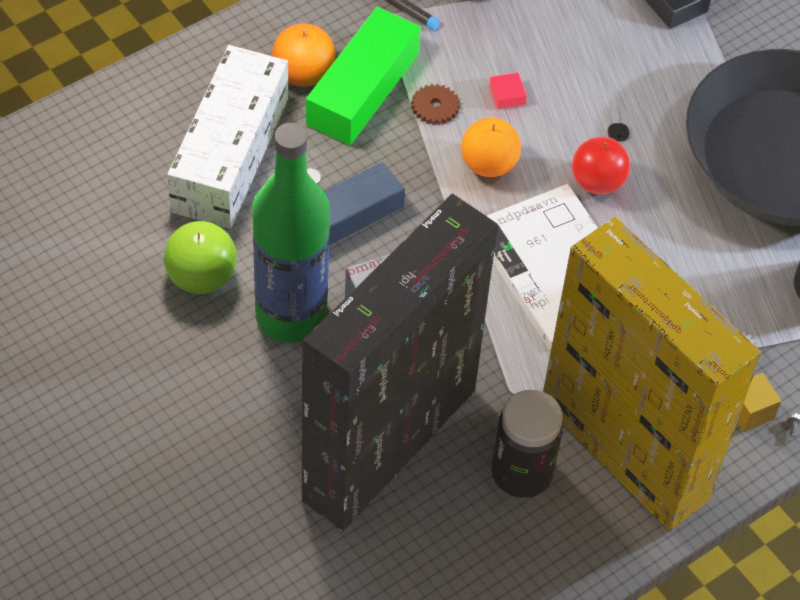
Prompt: Is the box located at (x=394, y=360) further away from the camera than the block located at (x=363, y=200)? (yes/no)
Response: No.

Prompt: Estimate the distance from the camera to the surface at (x=355, y=280). Reply in plain English.
Response: The range from the camera to the surface at (x=355, y=280) is 2.13 meters.

Prompt: So how far is the bottle located at (x=290, y=243) from the box located at (x=394, y=360)? Reply in plain English.
Response: Going straight from the bottle located at (x=290, y=243) to the box located at (x=394, y=360) covers 0.21 meters.

